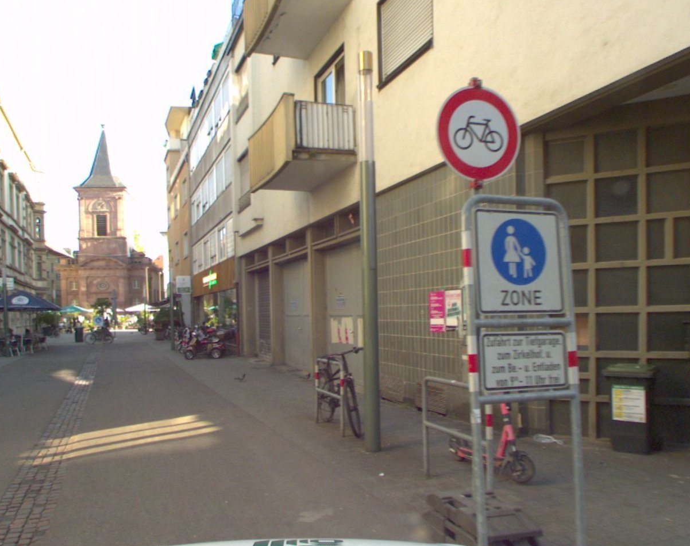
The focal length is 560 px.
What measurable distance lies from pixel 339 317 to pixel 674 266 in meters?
7.64

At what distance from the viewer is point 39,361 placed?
789 inches

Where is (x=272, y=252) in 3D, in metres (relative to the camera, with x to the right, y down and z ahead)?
(-2.31, -0.60, 17.02)

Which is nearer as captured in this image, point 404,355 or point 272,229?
point 404,355

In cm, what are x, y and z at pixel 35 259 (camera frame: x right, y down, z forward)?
(-2992, -135, 5104)

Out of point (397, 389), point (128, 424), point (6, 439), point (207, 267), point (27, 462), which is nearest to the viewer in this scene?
point (27, 462)

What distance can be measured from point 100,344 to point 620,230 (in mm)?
32632

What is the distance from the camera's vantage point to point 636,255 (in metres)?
6.66

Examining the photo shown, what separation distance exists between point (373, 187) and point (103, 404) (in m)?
7.04

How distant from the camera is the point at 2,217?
119ft

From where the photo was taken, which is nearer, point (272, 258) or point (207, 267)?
point (272, 258)

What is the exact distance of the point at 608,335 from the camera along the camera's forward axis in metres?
6.70

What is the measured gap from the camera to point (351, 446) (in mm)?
6425

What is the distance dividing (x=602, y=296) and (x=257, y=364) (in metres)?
12.5

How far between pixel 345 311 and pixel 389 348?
2981 millimetres

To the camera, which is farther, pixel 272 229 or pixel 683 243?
pixel 272 229

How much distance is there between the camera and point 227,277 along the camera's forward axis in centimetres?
2226

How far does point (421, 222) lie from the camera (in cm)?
898

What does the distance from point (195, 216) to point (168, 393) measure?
20850mm

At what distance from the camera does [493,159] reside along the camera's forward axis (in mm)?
3779

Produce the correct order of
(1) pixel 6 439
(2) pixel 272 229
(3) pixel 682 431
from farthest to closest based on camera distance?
1. (2) pixel 272 229
2. (1) pixel 6 439
3. (3) pixel 682 431

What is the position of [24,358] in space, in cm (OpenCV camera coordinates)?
(-1378, 358, 2234)

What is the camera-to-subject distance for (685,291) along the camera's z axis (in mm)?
6471
